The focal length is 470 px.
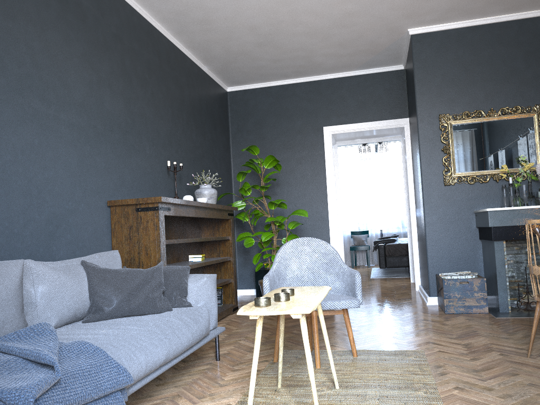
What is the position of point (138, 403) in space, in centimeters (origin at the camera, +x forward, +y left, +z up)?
(245, 69, -102)

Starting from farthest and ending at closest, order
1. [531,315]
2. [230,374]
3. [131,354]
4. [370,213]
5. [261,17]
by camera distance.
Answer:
[370,213] → [261,17] → [531,315] → [230,374] → [131,354]

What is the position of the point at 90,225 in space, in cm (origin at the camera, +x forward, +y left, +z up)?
(337, 129, -11)

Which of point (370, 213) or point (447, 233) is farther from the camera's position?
point (370, 213)

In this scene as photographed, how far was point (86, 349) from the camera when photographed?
188 cm

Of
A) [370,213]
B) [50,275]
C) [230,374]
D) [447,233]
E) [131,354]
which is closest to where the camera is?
[131,354]

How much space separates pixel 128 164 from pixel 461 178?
338 cm

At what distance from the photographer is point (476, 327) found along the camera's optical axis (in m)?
3.80

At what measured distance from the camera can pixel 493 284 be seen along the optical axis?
14.7 ft

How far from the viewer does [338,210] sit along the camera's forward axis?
7286 mm

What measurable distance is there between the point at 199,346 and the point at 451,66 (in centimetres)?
405

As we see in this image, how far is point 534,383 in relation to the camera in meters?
2.42

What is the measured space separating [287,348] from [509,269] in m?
2.73

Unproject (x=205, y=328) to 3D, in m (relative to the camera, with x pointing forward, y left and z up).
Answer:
(2.83, 0.39, -0.72)

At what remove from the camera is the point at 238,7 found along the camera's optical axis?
442 cm

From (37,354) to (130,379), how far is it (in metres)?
0.37

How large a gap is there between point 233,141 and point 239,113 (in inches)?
16.2

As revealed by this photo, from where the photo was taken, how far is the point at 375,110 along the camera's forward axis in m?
6.32

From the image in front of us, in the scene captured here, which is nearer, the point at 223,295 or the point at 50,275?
the point at 50,275

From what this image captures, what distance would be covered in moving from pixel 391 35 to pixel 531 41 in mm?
1431

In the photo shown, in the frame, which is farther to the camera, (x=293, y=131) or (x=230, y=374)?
(x=293, y=131)

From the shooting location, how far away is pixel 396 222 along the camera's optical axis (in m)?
10.6

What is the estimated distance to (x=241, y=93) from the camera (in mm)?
6769
